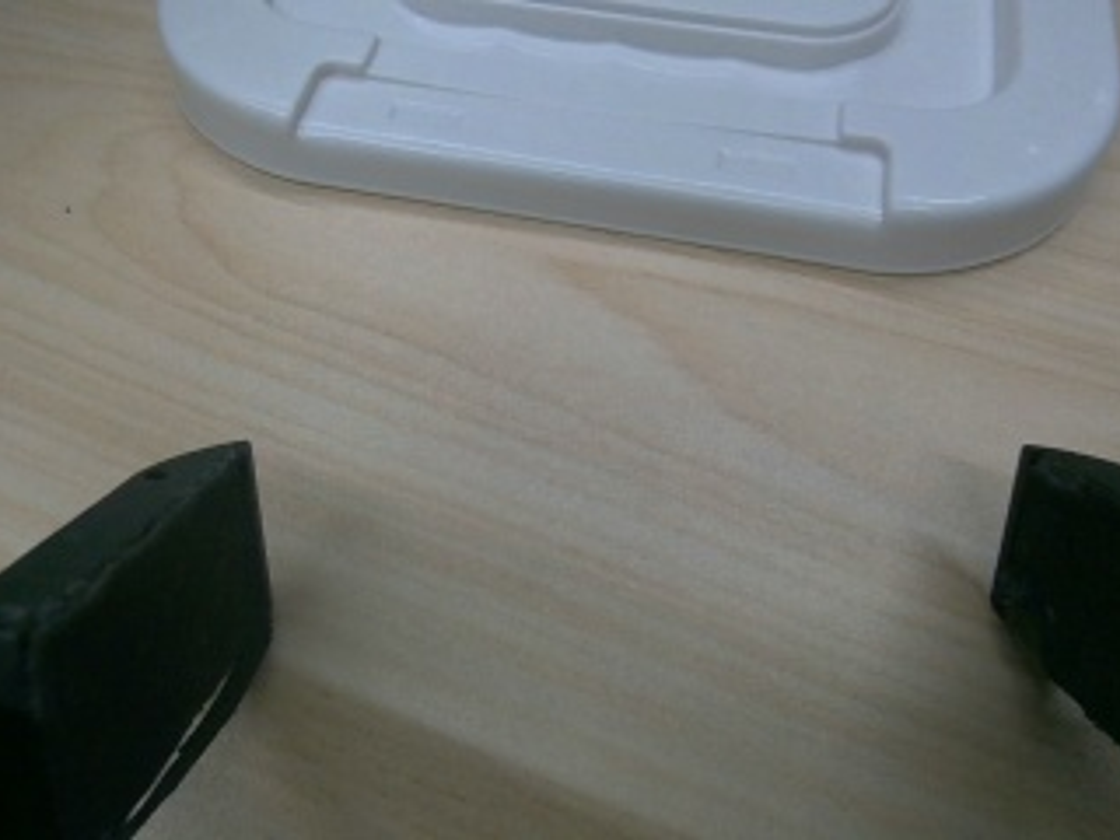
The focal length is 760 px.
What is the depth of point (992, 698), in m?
0.091
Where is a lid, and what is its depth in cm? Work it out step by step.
Location: (663, 106)
Opposite edges: (204, 136), (1111, 136)
Apparent span = 1111 - 204 = 907 px
True span ≈ 14.8 cm
Depth = focal length * true span / apparent span = 760 * 14.8 / 907 = 12.4 cm
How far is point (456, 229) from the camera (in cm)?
12.5
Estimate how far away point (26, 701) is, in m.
0.051
